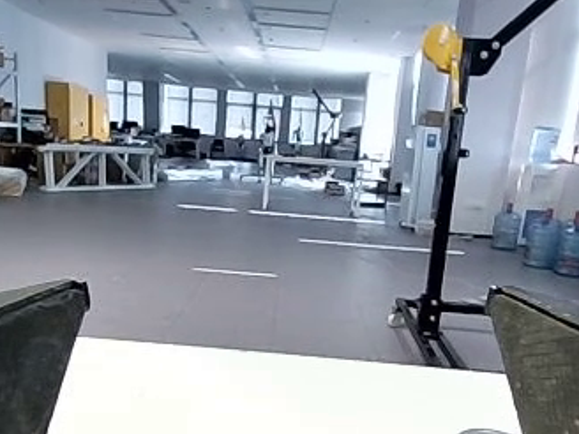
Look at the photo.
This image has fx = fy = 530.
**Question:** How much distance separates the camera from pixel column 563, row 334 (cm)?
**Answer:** 7.2

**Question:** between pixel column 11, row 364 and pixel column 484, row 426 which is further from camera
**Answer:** pixel column 484, row 426

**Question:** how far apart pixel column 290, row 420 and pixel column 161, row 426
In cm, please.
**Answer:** 8.4

